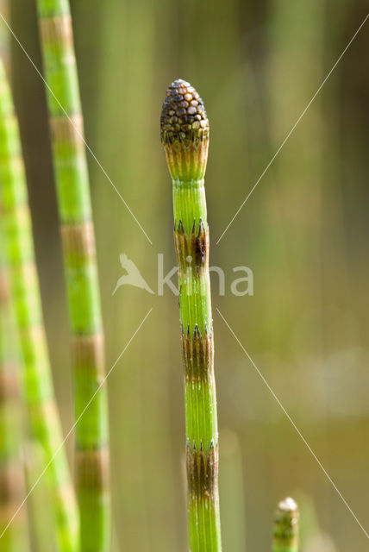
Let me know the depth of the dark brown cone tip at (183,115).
5.8 inches
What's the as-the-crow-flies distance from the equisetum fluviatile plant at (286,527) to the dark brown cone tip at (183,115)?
2.9 inches
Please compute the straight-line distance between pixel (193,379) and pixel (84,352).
1.6 inches
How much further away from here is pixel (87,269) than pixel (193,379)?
1.2 inches
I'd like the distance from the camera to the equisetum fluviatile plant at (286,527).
6.4 inches
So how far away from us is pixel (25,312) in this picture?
8.1 inches
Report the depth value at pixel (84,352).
7.4 inches
